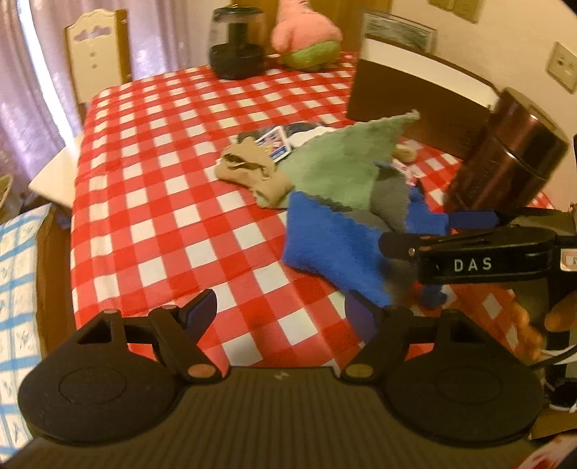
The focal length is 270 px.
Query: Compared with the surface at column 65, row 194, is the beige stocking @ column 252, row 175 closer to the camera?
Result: Yes.
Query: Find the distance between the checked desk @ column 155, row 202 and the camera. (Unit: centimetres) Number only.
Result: 30.0
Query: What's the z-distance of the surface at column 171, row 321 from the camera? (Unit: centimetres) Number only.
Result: 8.4
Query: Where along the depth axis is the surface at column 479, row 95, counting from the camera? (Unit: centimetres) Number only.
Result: 47.8
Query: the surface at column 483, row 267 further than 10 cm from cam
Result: Yes.
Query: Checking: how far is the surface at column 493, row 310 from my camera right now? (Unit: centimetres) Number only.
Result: 24.4
